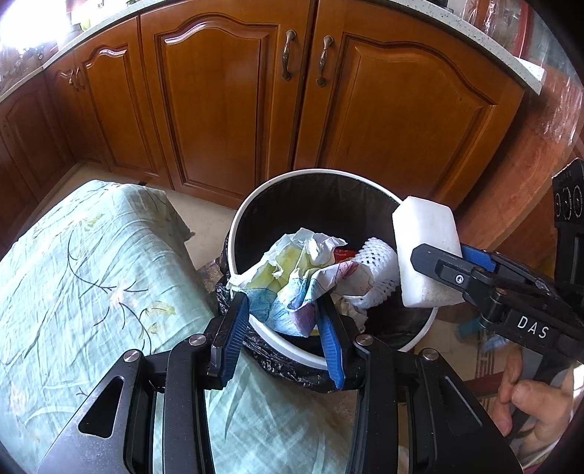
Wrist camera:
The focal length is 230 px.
Query: Using depth, how far is the surface at <469, 227> from the surface at <209, 404>, in mm?
Result: 691
Query: What's the 3D distance the surface at <99, 187> to the surface at <471, 185>, in mm?
Result: 804
Query: Depth check: which is nearer the camera, the surface at <281, 97> or the surface at <266, 236>?
Result: surface at <266, 236>
Query: I'm trying to figure out if the surface at <469, 227> or the surface at <438, 334> is closer to the camera. Which?
Result: surface at <469, 227>
Query: I want to know how far the surface at <471, 185> is from the camera. Answer in mm.
Result: 420
Query: Along the optical axis, what's the offset from the surface at <209, 404> to the surface at <99, 187>, in mm?
Result: 176
